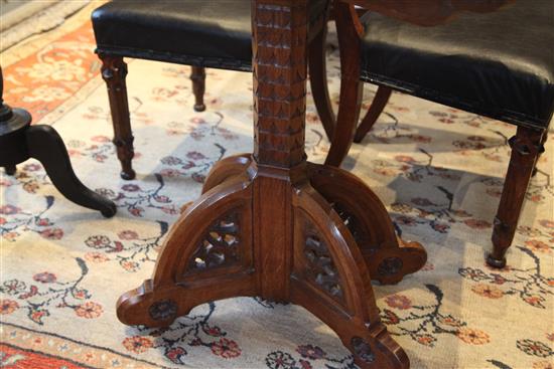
### which is bigger between the curved table leg at <368, 224> and the pierced carved panel at <321, 265>
Format: JSON
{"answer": "curved table leg"}

### Give me the depth of the curved table leg at <368, 224>. Answer in cm. Format: JSON
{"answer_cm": 228}

### What distance is there between the curved table leg at <368, 224> and the pierced carved panel at <321, 265>, in cm? Format: JSON
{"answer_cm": 20}

### depth from camera for the pierced carved panel at <321, 265>
Answer in cm. Format: JSON
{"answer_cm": 213}

